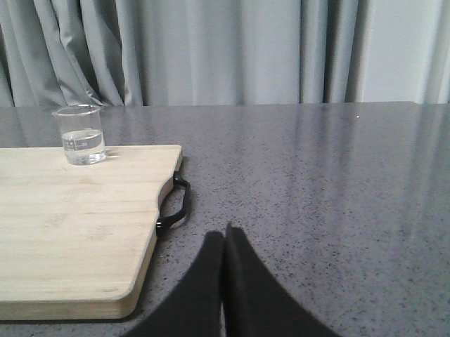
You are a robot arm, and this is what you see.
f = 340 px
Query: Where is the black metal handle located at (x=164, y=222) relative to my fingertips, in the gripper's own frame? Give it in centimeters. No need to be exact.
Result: 5 centimeters left, then 8 centimeters down, then 16 centimeters forward
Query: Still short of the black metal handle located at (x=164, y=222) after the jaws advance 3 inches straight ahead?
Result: Yes
